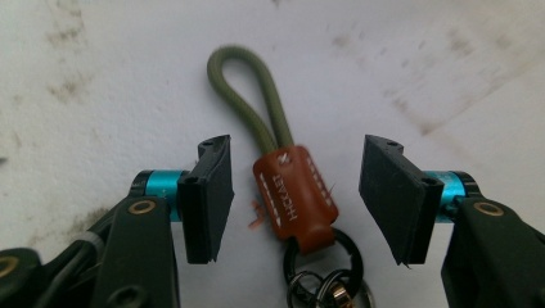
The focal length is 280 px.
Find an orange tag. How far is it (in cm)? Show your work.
Pixel: (301, 208)
Opposite edges: (278, 151), (317, 250)
Size in pixels = √((317 − 278)² + (250 − 151)²) = 106 px
True size ≈ 4.0 cm
Depth = focal length × true size / size in pixels = 280 × 4.0 / 106 = 10.6 cm
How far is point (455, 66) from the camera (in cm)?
16.0
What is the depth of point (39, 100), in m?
0.13
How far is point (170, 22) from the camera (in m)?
0.16
